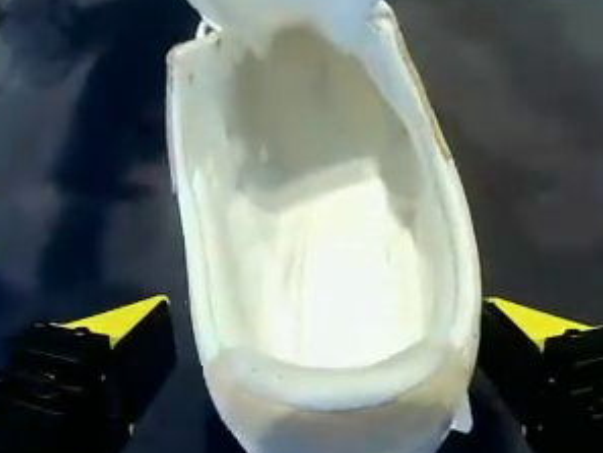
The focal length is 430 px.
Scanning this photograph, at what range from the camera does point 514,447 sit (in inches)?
5.99

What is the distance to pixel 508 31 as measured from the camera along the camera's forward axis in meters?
0.275

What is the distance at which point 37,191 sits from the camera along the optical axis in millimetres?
267

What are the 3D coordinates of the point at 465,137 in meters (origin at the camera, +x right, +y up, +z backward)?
(0.097, 0.051, -0.234)

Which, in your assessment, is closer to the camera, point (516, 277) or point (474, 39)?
point (516, 277)

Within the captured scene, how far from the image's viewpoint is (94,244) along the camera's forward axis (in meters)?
0.237

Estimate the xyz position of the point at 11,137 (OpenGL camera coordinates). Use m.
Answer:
(-0.254, 0.065, -0.304)

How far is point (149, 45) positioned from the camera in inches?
13.07

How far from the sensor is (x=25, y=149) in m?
0.292

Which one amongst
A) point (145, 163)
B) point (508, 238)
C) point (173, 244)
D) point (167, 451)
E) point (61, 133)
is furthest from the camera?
point (61, 133)

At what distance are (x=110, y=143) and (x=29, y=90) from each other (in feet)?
0.506

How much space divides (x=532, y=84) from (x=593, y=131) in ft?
0.177

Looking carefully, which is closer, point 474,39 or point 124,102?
point 474,39

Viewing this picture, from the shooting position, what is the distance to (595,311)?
0.171 meters

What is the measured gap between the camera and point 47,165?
0.277 metres

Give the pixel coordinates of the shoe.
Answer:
(321, 202)

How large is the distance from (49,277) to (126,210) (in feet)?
0.219

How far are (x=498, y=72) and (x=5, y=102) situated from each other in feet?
1.436
